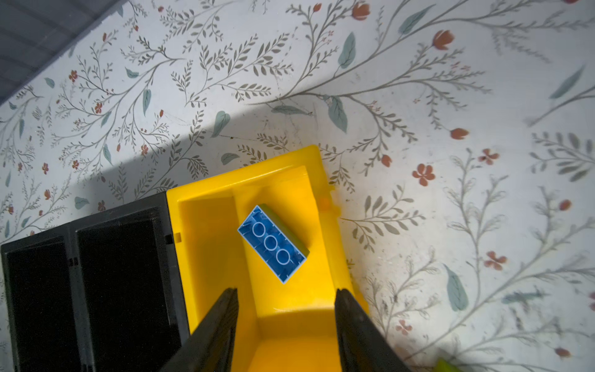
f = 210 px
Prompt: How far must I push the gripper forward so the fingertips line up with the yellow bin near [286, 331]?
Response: About 6.0 cm.

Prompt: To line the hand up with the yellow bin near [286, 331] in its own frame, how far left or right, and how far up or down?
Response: Left 0.3 cm; down 12.7 cm.

